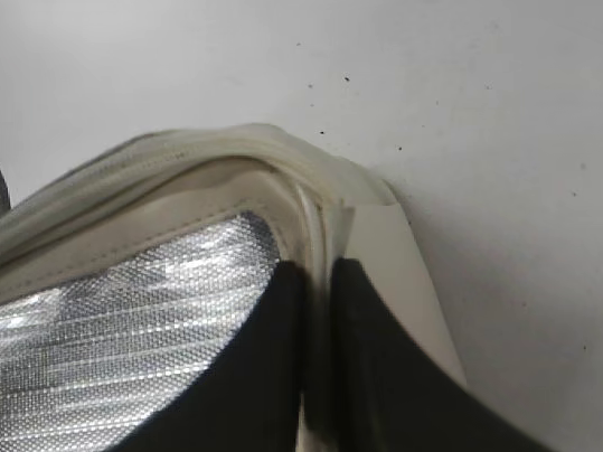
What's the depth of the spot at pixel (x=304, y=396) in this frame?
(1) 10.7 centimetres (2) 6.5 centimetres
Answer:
1
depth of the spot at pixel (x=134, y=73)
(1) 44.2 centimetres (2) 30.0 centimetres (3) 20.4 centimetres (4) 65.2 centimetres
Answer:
2
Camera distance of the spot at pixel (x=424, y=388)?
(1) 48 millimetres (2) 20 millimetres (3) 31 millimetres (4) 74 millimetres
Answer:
4
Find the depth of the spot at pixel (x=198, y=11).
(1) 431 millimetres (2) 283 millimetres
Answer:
2
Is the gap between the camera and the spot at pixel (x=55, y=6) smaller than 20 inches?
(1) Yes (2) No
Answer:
1
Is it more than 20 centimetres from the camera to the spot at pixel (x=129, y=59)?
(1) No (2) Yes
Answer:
2
